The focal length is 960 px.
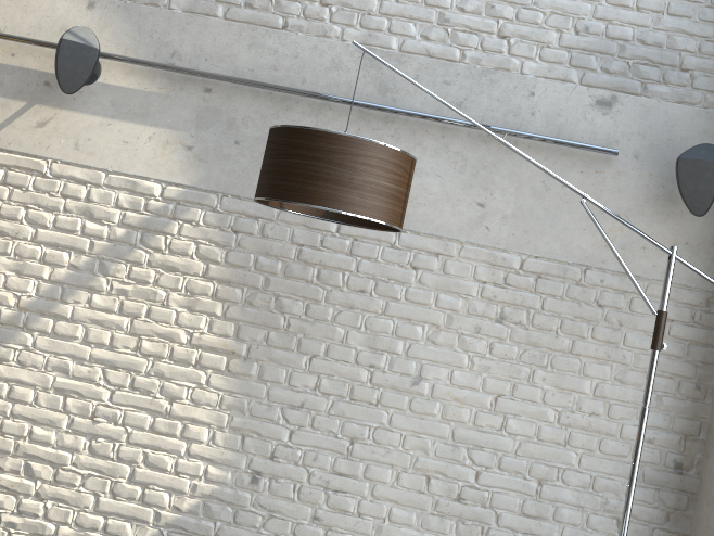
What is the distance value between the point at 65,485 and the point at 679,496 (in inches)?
104

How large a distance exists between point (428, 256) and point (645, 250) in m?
0.94

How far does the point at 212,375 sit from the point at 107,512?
29.1 inches

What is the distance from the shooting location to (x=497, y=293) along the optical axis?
417 centimetres

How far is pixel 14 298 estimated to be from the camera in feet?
14.4

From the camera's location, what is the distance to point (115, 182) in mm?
4372

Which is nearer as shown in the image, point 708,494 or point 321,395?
point 708,494

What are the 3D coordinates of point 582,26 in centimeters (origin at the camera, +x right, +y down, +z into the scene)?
(100, -108, 419)

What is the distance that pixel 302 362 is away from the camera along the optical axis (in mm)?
4246

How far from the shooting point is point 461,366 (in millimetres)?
4177

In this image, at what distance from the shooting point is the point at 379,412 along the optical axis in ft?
13.8

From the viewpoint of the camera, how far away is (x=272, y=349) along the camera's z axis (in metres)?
4.26

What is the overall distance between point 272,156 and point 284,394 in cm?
128

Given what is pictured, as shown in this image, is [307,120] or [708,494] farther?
[307,120]

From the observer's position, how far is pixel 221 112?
4335mm

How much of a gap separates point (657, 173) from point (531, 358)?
98 centimetres

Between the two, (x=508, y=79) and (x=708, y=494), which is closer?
(x=708, y=494)

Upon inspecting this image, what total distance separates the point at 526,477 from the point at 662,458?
1.90 feet

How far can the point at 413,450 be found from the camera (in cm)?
419

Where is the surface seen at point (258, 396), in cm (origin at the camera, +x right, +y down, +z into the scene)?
(-43, 56, 426)

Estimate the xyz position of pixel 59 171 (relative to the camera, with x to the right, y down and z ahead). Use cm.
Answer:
(-135, -44, 440)
